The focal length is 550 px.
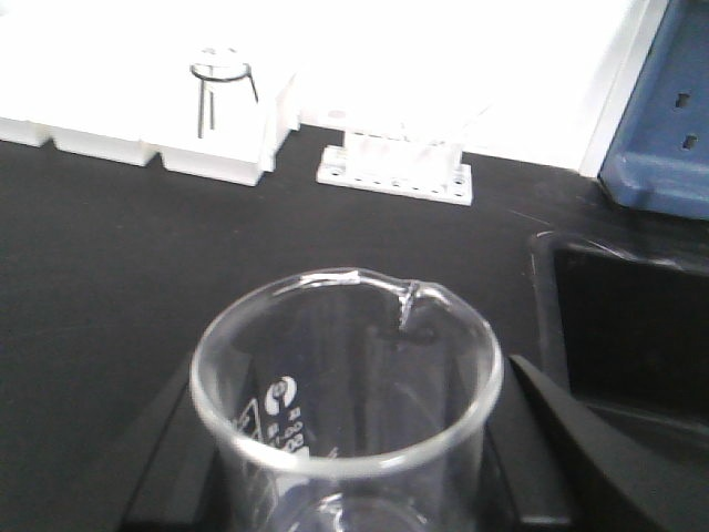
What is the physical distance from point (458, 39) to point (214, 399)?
0.776m

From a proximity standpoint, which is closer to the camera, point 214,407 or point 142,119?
point 214,407

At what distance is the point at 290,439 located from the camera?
131 millimetres

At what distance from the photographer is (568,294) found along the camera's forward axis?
0.742 metres

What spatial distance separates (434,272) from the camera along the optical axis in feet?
2.121

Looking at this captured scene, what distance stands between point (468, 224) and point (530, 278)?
116mm

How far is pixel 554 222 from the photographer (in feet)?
2.456

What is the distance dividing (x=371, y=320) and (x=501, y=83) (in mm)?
755

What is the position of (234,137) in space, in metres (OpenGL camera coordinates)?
(-0.161, 0.148, -0.758)

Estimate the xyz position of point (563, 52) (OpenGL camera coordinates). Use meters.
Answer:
(0.291, 0.266, -0.765)

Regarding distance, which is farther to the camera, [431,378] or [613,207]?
[613,207]

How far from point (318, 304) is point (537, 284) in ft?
1.840

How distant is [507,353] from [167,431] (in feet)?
1.670

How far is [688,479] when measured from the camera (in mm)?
72

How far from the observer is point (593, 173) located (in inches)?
33.49

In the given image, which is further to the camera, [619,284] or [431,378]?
[619,284]

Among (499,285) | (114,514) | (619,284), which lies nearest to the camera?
(114,514)

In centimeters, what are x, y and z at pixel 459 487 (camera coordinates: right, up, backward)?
(1.7, -3.8, -8.7)

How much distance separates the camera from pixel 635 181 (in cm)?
75.9

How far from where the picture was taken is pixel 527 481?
82 millimetres

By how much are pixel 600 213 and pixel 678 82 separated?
7.64 inches

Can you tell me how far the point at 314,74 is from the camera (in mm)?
857

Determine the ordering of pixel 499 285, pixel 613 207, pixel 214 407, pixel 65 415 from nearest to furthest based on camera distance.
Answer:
pixel 214 407
pixel 65 415
pixel 499 285
pixel 613 207
